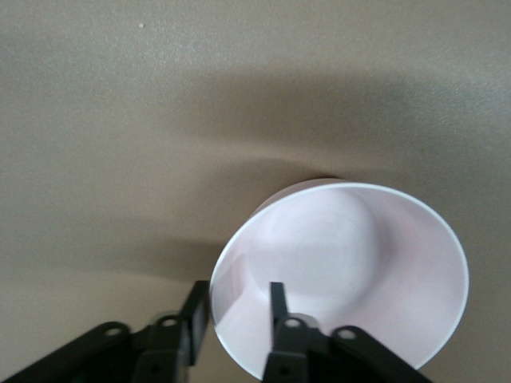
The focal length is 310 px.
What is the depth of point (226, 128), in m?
0.161
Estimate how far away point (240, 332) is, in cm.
15.7
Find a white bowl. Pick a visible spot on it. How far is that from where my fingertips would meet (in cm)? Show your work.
Where the fingertips would meet: at (238, 311), depth ≈ 16.4 cm
White bowl: at (364, 257), depth ≈ 17.5 cm
Ahead = object depth − fingertip depth = 17.5 − 16.4 = 1.1 cm
Right of the fingertips ≈ 7.1 cm
Down from the fingertips ≈ -2.7 cm
Distance = √(ahead² + right² + down²) = √(1.1² + 7.1² + (-2.7)²) = 7.7 cm
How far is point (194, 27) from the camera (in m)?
0.147
